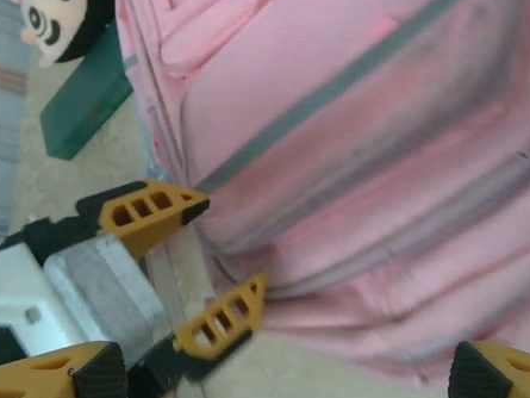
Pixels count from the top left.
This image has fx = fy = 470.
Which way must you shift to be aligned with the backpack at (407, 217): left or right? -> right
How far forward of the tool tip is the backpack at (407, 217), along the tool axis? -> 4.8 inches
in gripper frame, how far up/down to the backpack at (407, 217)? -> 1.3 inches down
